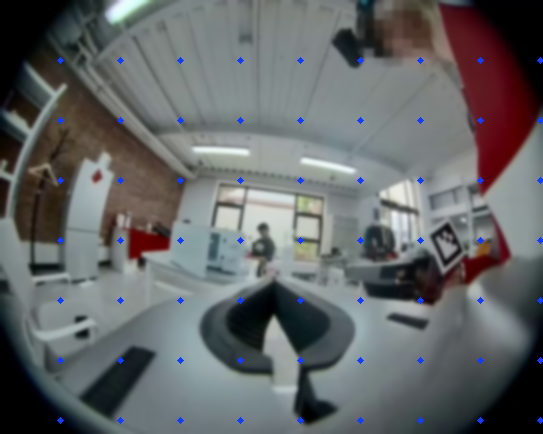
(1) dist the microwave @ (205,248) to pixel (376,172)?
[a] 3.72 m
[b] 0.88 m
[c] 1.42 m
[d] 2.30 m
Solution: a
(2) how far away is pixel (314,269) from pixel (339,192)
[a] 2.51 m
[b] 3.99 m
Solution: a
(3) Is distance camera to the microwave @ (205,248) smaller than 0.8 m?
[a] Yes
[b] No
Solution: a
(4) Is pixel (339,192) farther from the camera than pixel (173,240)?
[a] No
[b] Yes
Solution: b
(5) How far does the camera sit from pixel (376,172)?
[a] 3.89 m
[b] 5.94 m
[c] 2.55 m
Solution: c
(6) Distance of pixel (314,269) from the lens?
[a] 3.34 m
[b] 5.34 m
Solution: a
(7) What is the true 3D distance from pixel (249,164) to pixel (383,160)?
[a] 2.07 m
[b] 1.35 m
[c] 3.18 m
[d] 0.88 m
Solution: c
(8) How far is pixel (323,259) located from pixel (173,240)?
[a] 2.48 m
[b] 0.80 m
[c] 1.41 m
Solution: c
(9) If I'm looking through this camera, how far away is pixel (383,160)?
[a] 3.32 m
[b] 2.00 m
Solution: b
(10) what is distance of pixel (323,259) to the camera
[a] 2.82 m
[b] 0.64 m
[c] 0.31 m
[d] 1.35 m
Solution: d
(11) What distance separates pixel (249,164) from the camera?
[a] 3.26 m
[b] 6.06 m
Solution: a
